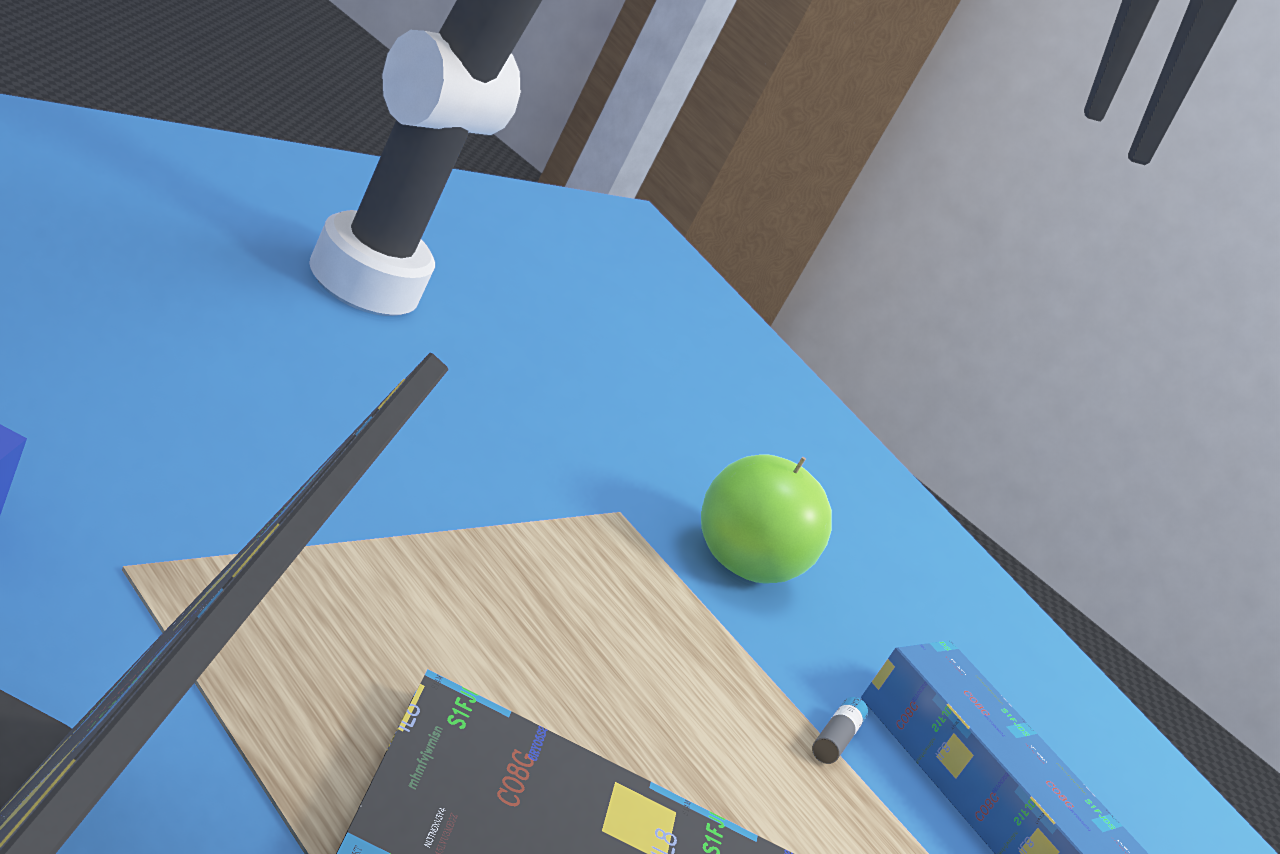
Prompt: Give the depth of the spot at pixel <706, 498> relative to the camera. No need to be exact.
Response: ~36 inches

Prompt: How far is the spot at pixel <351, 271> from where the picture was taken? No need to be exact.
Response: ~38 inches

Prompt: How much is the distance from the spot at pixel <960, 337> to the battery at <840, 730>? No need to be exact.
Response: ~104 inches

Prompt: If I'm looking through this camera, how far away is the battery at <840, 730>? No need to be exact.
Response: ~32 inches

Prompt: From the camera's point of view, which is nearer: the spot at pixel <1087, 257> or the spot at pixel <424, 206>?
Response: the spot at pixel <424, 206>

Prompt: Distance of the spot at pixel <960, 337> from the lens? No need to be exact.
Response: ~133 inches

Prompt: Guess how far the spot at pixel <398, 123> is from the lens. No need to be exact.
Response: ~38 inches

Prompt: distance camera the spot at pixel <836, 507>
No need to be exact.
Response: ~42 inches

